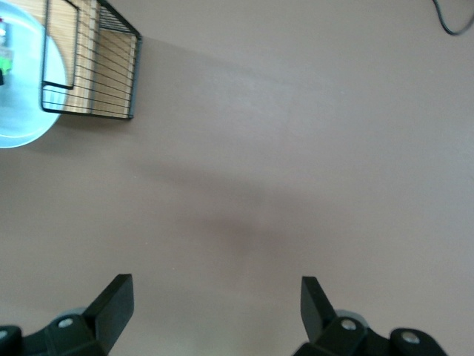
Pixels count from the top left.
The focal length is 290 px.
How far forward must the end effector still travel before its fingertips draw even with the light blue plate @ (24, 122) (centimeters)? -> 24.4
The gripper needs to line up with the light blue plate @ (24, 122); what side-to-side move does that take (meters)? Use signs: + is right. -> -0.283
